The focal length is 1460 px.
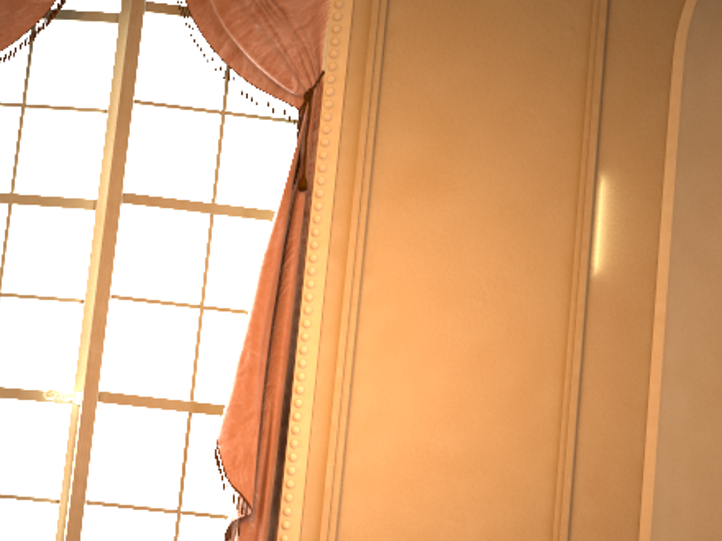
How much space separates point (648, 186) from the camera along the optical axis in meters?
3.92

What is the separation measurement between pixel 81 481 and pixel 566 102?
177 centimetres

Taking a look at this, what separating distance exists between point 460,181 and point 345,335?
21.3 inches

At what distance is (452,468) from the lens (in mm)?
3960

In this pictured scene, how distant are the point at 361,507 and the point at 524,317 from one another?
688mm

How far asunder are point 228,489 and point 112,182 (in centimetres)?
101

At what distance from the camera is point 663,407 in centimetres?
377

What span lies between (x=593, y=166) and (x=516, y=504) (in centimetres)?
93

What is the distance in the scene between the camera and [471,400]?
399 cm

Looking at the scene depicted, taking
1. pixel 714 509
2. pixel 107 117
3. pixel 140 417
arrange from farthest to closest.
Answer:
pixel 107 117
pixel 140 417
pixel 714 509

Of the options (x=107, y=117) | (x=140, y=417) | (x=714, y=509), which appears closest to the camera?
(x=714, y=509)

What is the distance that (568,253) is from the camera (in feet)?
13.1

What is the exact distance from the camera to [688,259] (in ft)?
12.8

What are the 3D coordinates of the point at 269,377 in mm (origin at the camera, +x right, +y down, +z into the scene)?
(-260, 307, 4136)

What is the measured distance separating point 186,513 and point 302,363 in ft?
1.97

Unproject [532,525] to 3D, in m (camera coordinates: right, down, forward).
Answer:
(0.45, 0.67, 3.83)

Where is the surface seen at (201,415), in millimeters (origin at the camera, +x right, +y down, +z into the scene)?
(-485, 439, 4369)

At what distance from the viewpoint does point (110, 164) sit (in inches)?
181

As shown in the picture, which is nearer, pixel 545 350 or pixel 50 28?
pixel 545 350

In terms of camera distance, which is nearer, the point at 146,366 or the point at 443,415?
the point at 443,415

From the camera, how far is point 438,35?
14.1ft

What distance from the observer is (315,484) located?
407 cm

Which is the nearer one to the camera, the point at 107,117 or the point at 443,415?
the point at 443,415
